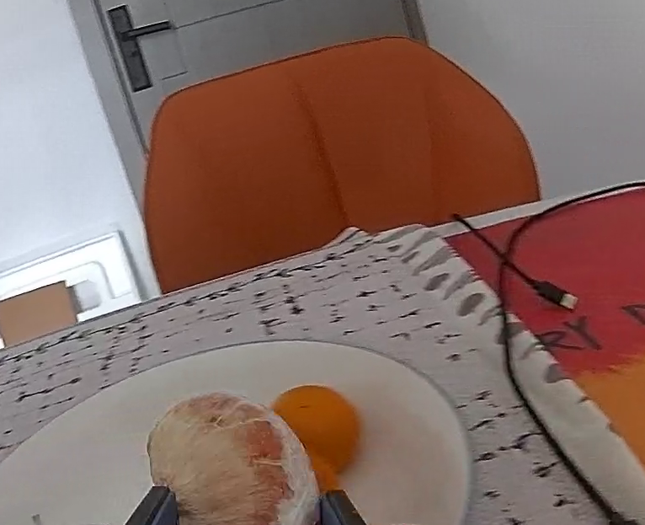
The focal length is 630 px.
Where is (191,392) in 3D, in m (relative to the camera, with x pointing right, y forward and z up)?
(-0.062, 0.290, -0.061)

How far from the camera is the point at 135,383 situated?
29.2cm

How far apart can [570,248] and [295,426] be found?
27.8 centimetres

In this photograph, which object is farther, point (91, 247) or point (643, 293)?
point (91, 247)

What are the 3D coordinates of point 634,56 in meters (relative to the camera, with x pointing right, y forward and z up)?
(0.488, 0.859, 0.332)

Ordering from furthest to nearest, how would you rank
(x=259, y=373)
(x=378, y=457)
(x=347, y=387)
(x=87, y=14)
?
(x=87, y=14), (x=259, y=373), (x=347, y=387), (x=378, y=457)

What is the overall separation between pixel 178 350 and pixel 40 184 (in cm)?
141.7

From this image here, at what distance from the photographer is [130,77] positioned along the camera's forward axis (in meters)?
1.56

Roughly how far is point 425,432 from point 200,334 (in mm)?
224

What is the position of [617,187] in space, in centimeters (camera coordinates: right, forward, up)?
(26.3, 51.7, 7.3)

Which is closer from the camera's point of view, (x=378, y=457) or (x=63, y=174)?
(x=378, y=457)

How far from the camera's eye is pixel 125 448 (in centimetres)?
27.2

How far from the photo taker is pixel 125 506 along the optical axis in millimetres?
252

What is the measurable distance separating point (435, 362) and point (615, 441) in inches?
4.56

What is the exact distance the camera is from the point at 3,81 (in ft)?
4.92

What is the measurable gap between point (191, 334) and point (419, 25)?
1488mm

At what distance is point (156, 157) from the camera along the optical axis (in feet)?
2.28

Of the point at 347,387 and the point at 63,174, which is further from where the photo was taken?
the point at 63,174

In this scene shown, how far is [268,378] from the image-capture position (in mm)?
284

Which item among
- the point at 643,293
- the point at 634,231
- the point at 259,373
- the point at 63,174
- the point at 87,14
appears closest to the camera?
the point at 259,373

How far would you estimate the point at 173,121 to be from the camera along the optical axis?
2.364ft

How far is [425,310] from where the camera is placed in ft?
1.22

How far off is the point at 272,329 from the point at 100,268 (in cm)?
141.0
